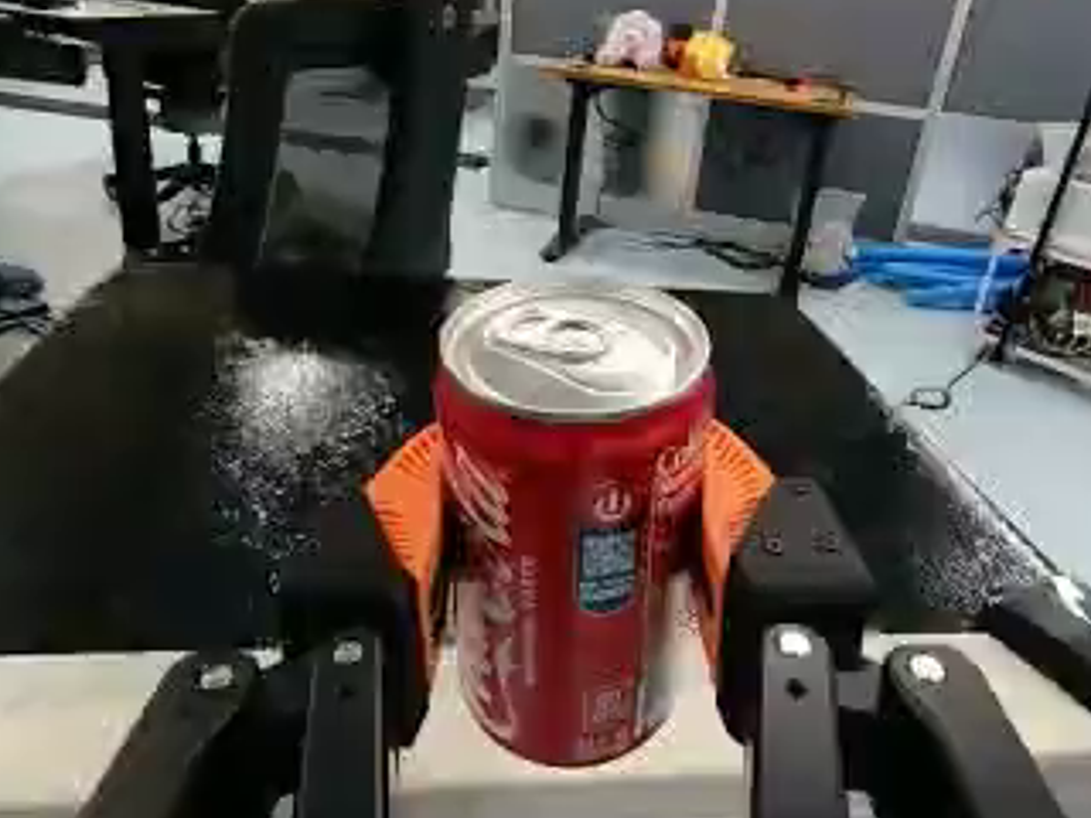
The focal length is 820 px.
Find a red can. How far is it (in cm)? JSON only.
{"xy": [574, 393], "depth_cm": 14.7}
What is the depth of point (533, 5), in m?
3.26
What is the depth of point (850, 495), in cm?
37.7
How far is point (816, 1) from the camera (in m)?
2.97
